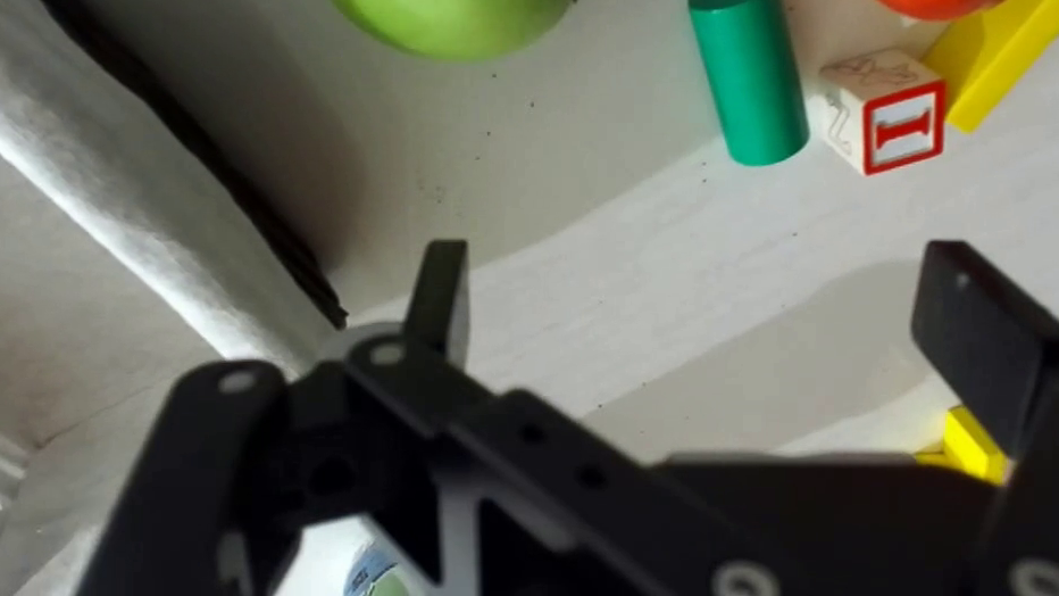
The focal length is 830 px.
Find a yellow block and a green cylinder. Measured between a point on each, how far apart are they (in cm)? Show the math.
Yellow block: pixel (1008, 50), depth ~ 27.9 cm
Green cylinder: pixel (751, 66), depth ~ 26.5 cm
Difference in the image plane ~ 9.0 cm
Depth difference = 27.9 - 26.5 = 1.4 cm
Straight-line distance = sqrt(difference in the image plane**2 + depth difference**2) = sqrt(9.0**2 + 1.4**2) = 9.1 cm
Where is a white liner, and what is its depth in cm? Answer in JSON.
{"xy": [60, 130], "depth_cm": 17.7}
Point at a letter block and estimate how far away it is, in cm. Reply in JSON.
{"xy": [883, 112], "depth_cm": 27.9}
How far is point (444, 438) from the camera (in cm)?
9.3
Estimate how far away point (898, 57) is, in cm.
29.5
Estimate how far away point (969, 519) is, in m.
0.087
